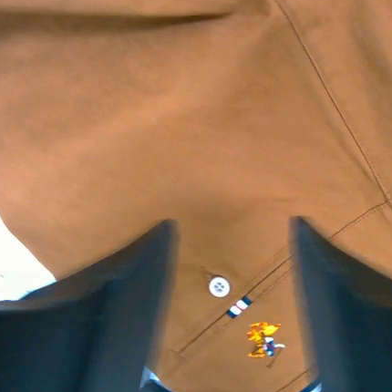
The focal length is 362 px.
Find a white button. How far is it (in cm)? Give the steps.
Pixel: (218, 286)
Edges: (209, 283), (230, 290)
Size in pixels = √((230 - 209)² + (290 - 283)²) = 22 px
Real size ≈ 1.6 cm
Depth = focal length × real size / size in pixels = 362 × 1.6 / 22 = 26.3 cm
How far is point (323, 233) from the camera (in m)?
0.252
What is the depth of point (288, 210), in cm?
25.2
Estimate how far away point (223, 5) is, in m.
0.235
